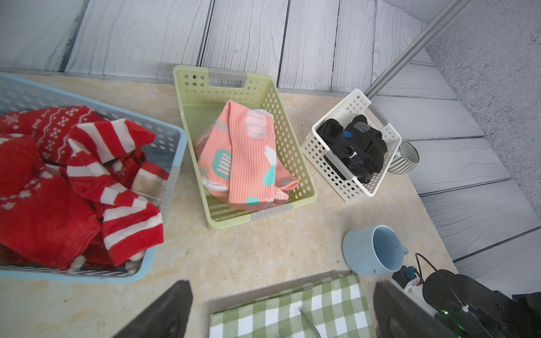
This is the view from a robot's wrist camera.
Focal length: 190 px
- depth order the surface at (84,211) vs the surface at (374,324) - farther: surface at (374,324)
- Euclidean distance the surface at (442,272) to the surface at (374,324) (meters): 0.190
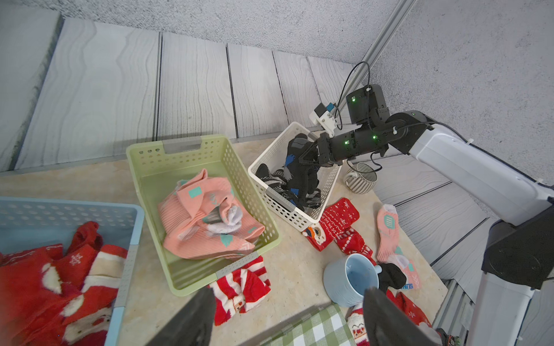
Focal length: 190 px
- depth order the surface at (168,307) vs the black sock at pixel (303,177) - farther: black sock at pixel (303,177)
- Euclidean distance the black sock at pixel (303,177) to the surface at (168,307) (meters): 0.368
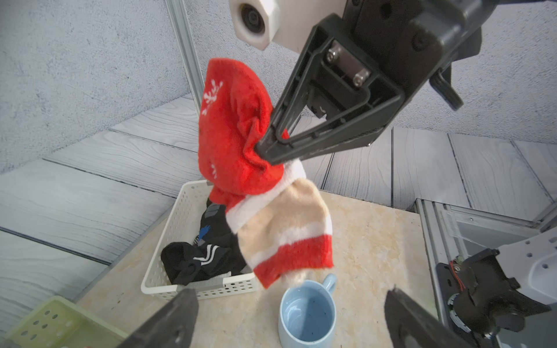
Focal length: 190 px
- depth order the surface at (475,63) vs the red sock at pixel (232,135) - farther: surface at (475,63)
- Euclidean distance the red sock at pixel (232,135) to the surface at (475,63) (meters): 0.608
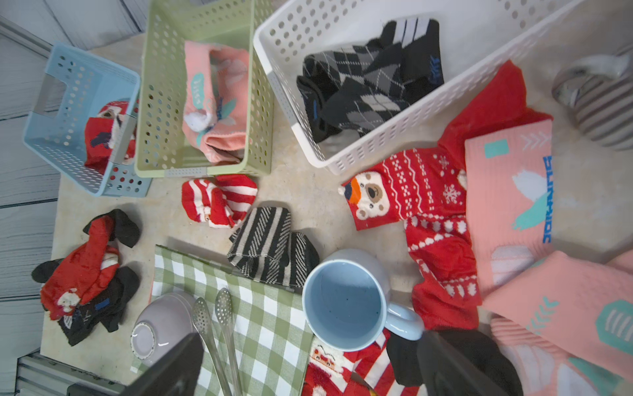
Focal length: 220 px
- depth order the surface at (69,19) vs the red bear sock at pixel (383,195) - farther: surface at (69,19)
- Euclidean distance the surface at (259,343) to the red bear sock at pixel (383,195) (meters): 0.280
